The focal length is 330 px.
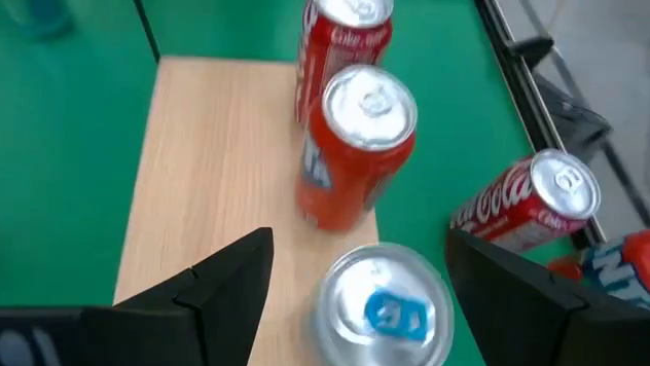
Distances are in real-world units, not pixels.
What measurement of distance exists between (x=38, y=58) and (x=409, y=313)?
460mm

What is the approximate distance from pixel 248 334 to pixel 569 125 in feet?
3.23

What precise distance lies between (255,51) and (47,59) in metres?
0.22

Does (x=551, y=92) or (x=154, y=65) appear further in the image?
(x=551, y=92)

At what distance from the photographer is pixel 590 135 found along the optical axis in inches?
32.07

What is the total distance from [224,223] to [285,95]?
5.66 inches

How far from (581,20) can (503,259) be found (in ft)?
9.07

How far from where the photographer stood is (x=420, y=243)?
0.33 metres

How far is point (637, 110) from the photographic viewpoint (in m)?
1.77

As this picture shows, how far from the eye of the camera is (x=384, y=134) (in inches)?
6.98

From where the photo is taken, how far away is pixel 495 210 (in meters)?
0.26

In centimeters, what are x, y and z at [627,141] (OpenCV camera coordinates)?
(153.4, -21.1, 164.8)

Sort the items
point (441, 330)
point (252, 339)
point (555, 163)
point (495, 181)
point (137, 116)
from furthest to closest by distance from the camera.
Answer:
point (137, 116) → point (495, 181) → point (555, 163) → point (441, 330) → point (252, 339)

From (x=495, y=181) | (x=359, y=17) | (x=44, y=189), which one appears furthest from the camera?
(x=44, y=189)

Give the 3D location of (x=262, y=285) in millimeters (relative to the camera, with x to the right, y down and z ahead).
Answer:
(-17, 29, 93)

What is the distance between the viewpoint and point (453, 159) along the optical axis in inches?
15.32

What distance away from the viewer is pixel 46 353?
0.04 m

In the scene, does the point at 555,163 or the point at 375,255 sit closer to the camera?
the point at 375,255

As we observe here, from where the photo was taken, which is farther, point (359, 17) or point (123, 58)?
point (123, 58)

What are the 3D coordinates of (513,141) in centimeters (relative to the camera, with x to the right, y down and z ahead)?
(23.9, -5.3, 41.6)

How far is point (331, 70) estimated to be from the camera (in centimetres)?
23.9

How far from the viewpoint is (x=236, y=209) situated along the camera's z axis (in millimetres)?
274

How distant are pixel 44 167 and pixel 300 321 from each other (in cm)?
28.1
